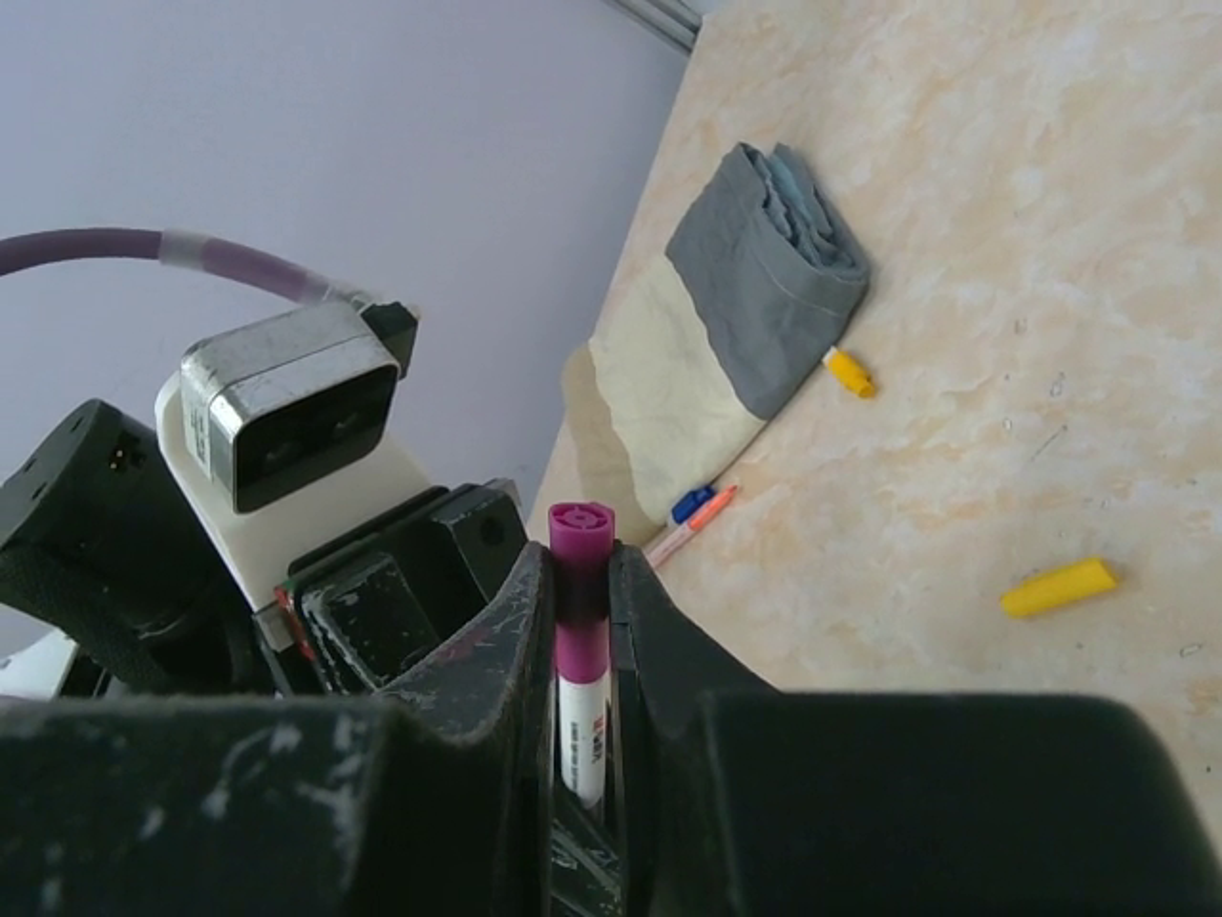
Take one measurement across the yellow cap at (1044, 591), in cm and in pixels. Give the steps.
Actual span ~ 4.0 cm
Edges: (1002, 606), (1109, 570)
Span in the image = sqrt((1109 - 1002)**2 + (606 - 570)**2) = 113 px
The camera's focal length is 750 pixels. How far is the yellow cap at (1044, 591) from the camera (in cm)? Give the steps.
Distance = focal length * actual span / span in the image = 750 * 4.0 / 113 = 26.5 cm
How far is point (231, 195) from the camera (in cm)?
67.1
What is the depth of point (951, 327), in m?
0.369
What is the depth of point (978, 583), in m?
0.315
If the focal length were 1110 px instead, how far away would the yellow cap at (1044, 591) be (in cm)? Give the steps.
Distance = focal length * actual span / span in the image = 1110 * 4.0 / 113 = 39.3 cm
